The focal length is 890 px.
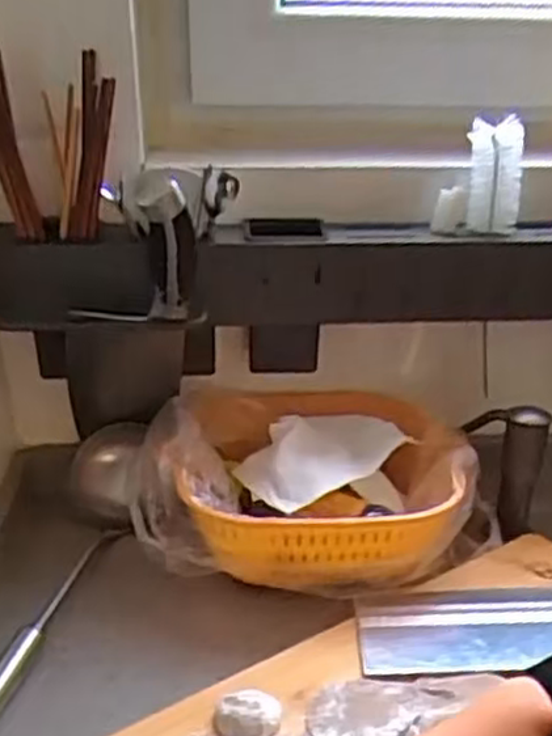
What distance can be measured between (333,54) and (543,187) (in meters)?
0.231

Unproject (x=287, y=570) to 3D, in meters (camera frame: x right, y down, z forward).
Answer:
(0.009, 0.153, 0.660)

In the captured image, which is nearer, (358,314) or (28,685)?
(28,685)

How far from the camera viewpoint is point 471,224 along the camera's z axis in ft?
2.544

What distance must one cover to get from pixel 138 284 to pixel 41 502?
240mm

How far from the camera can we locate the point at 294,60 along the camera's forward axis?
2.805 ft

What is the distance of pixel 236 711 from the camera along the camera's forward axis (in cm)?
53.0

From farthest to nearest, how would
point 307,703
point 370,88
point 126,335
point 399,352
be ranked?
point 370,88 → point 399,352 → point 126,335 → point 307,703

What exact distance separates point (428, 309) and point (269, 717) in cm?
38.3

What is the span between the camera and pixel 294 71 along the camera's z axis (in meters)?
0.861

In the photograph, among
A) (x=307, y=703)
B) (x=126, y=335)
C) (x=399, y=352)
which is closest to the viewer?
(x=307, y=703)

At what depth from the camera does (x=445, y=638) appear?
607 mm

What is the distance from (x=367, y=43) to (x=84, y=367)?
1.256ft

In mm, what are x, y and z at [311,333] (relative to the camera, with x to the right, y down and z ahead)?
(31, -28, 777)

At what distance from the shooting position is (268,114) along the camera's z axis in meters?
0.875

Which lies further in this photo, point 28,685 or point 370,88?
point 370,88

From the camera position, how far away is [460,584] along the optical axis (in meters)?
0.672

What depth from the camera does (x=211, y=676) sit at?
23.98 inches

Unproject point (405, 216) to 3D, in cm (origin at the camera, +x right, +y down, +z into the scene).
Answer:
(11.9, -13.6, 83.5)

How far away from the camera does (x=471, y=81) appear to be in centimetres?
84.5

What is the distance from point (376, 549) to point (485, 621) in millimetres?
96

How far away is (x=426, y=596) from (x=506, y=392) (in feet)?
0.840

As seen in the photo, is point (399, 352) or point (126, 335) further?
point (399, 352)
